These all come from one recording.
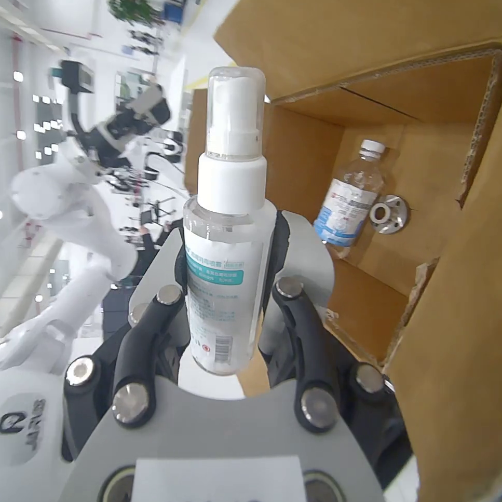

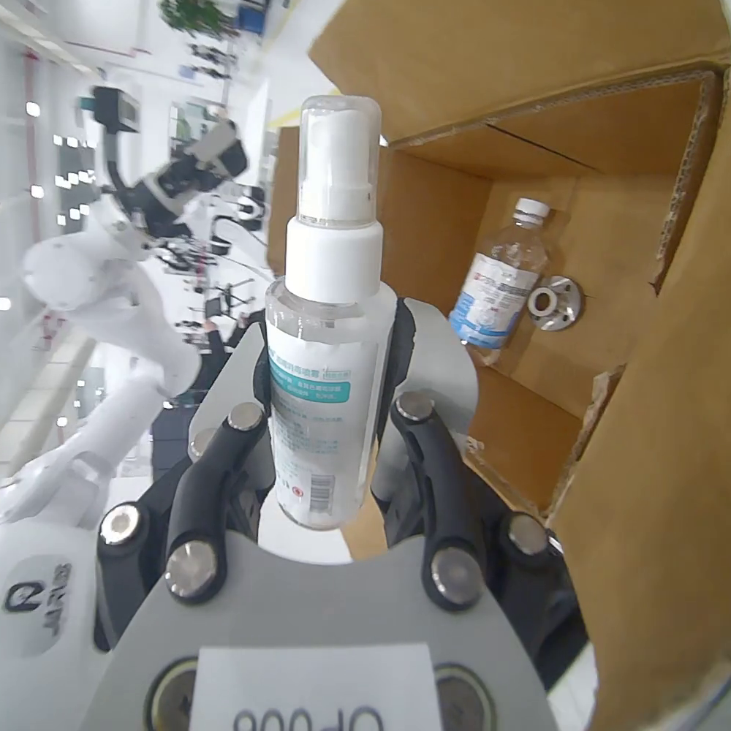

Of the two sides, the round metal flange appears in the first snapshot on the right.
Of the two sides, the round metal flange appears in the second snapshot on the right.
